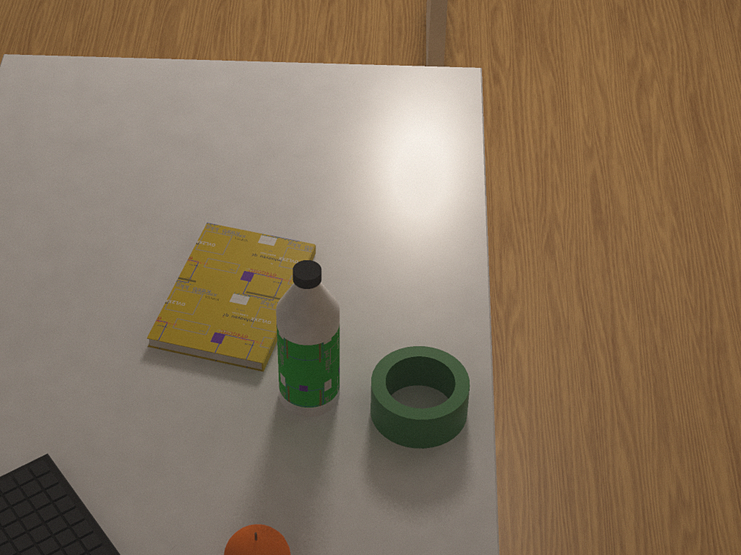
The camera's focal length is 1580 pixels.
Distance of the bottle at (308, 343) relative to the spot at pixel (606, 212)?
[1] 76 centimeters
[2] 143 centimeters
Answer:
2
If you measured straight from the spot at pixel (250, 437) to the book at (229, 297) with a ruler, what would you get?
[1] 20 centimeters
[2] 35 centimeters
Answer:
1
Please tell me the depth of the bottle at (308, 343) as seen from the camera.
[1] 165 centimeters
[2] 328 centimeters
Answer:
1
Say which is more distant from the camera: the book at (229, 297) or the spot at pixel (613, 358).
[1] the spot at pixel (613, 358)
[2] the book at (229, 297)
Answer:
1
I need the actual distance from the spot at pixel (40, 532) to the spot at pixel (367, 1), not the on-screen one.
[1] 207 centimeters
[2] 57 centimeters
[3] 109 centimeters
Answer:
1
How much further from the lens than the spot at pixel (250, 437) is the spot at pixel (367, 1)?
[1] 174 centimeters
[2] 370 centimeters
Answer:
1
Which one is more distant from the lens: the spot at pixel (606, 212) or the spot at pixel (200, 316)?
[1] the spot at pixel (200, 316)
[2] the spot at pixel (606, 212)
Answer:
2
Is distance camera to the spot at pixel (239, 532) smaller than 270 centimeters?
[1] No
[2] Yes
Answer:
2
